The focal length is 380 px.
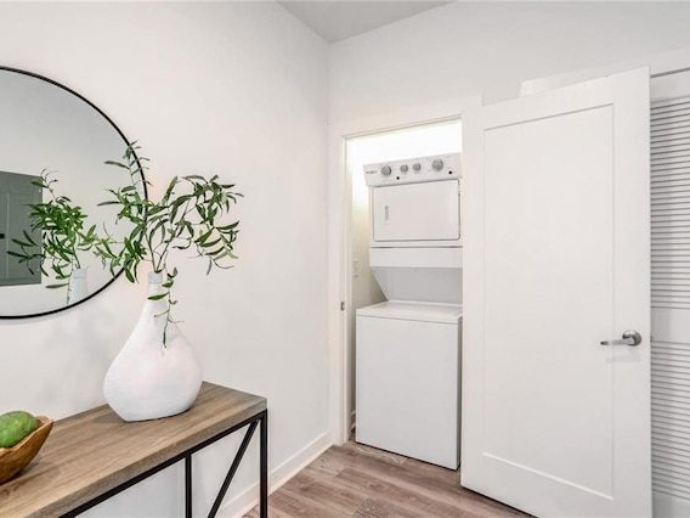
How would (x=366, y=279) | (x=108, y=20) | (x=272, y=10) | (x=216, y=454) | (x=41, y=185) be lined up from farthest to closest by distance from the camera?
(x=366, y=279)
(x=272, y=10)
(x=216, y=454)
(x=108, y=20)
(x=41, y=185)

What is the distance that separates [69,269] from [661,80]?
250cm

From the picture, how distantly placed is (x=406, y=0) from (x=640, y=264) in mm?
1813

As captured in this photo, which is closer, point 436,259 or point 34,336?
point 34,336

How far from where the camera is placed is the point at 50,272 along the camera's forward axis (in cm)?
124

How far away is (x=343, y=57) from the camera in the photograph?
2.56 meters

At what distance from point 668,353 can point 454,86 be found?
1.68 m

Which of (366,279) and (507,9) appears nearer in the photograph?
(507,9)

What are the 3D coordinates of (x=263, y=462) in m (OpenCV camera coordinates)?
(-0.29, 0.72, 1.37)

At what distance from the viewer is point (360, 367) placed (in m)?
2.57

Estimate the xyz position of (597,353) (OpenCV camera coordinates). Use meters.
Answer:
(1.11, 0.41, 1.66)

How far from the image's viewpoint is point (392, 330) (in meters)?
2.43

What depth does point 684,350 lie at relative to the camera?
5.40 feet

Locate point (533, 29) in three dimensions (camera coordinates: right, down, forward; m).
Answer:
(0.96, -1.17, 1.94)

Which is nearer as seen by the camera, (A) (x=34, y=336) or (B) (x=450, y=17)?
(A) (x=34, y=336)

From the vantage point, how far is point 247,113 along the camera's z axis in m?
1.98

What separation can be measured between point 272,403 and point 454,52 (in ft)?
7.27

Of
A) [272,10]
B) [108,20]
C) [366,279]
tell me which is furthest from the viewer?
[366,279]

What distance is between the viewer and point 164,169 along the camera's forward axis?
1.59 metres

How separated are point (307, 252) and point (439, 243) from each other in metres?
0.82

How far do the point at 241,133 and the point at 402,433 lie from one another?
6.55ft

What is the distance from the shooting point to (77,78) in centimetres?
131

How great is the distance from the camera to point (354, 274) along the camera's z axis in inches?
109
